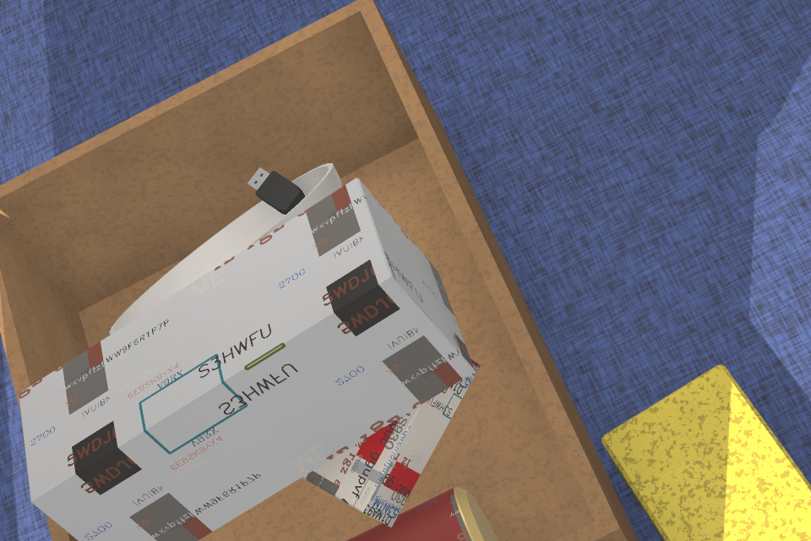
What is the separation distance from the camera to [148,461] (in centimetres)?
98.2

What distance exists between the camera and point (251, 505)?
1.016 metres

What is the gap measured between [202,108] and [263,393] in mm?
258

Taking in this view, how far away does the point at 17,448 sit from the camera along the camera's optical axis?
123.0cm

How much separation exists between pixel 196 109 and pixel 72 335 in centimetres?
16.1

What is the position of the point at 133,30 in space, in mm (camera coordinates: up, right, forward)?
(162, -184, 1394)

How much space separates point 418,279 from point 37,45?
52.4 cm

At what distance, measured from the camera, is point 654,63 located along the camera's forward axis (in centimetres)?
122.1

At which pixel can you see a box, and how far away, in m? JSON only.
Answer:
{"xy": [243, 379], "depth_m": 0.962}

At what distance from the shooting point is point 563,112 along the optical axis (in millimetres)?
1225

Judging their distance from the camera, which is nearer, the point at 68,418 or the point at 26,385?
the point at 68,418

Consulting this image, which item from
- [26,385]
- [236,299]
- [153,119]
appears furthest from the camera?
[153,119]

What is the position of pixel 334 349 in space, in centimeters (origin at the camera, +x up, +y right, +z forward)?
(-3.7, -3.3, 96.3)

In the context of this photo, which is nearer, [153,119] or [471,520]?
[471,520]

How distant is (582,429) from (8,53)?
0.570 m

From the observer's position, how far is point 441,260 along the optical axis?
1.192 m

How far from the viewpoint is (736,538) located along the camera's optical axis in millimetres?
1000

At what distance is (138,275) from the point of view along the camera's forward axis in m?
1.261
